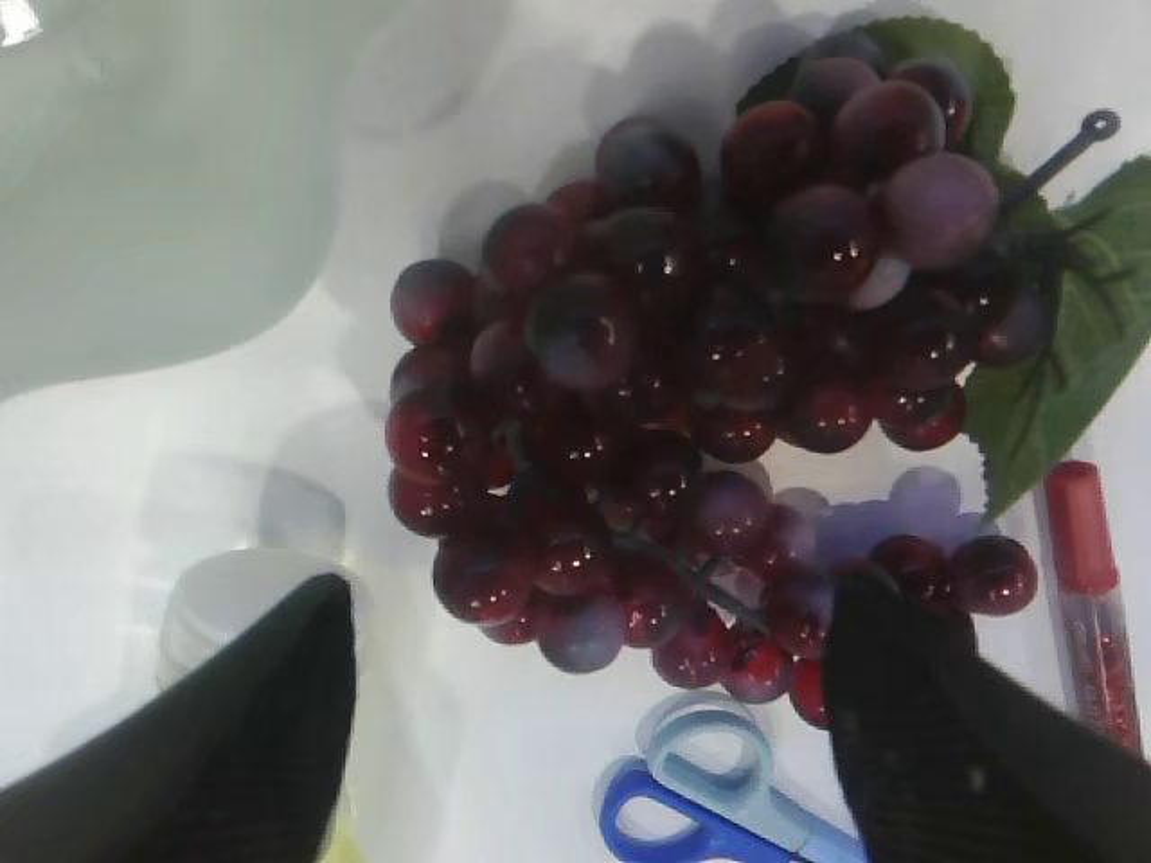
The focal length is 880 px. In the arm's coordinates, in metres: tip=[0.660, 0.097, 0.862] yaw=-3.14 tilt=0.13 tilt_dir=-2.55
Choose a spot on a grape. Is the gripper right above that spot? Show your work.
Grape: at (941, 202)
Where the gripper would land: (560, 492)
Error right in the picture: about 0.056 m
Error up in the picture: about 0.056 m
Picture right, in the arm's axes = (cos(yaw), sin(yaw)) = (cos(-3.14), sin(-3.14)) = (-1.000, -0.002)
Picture up, in the arm's axes = (-sin(yaw), cos(yaw)) = (0.002, -1.000)
Move = error right * picture right + error up * picture up = 0.056 * (-1.000, -0.002) + 0.056 * (0.002, -1.000) = (-0.056, -0.056) m
New position = tip + move = (0.660, 0.097) + (-0.056, -0.056) = (0.604, 0.041) m
Length of the move = sqrt((-0.056)^2 + (-0.056)^2) = 0.079 m
Lined up (within 0.02 m)? 0.079 >= 0.02, so no
